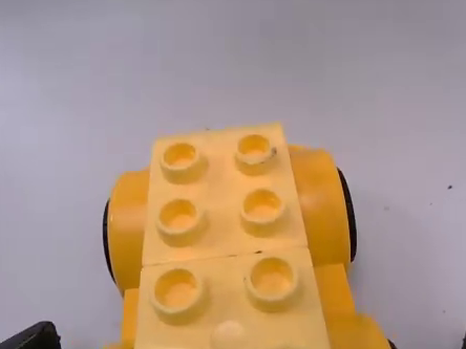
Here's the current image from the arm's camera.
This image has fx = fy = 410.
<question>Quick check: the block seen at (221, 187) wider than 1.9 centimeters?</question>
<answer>Yes</answer>
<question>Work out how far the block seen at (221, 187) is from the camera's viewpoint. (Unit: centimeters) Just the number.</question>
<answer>8.8</answer>
